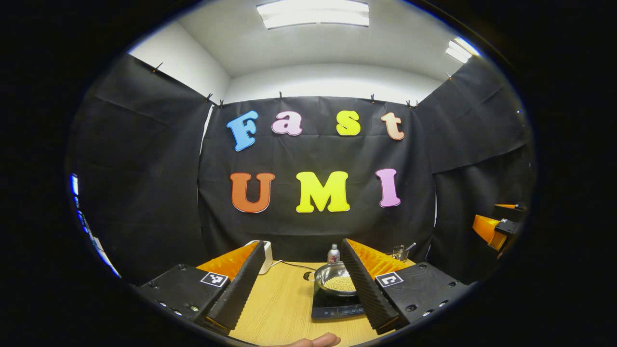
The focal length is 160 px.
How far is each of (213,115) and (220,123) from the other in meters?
0.136

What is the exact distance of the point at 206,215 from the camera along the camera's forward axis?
886 mm

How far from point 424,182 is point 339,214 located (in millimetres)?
698

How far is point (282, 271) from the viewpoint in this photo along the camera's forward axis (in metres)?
0.622

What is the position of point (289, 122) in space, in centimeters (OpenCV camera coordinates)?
(-13.3, -45.6, 109.2)

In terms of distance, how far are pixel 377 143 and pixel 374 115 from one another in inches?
12.36

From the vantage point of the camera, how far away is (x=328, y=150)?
1.027 m

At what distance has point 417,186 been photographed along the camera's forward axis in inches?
36.05

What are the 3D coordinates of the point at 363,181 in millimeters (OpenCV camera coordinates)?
(368, 44, 966)

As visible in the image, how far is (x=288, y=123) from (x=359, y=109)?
60.7 cm

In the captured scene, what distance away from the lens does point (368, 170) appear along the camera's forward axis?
986mm

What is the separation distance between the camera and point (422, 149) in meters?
0.991

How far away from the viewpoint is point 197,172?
37.70 inches

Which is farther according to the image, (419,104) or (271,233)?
(419,104)

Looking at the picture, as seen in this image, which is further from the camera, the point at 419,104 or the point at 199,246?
the point at 419,104

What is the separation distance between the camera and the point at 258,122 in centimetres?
109.4

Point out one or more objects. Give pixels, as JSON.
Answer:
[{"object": "cooktop", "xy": [335, 308]}, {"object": "pot", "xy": [335, 279]}]

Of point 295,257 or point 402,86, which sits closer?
point 295,257
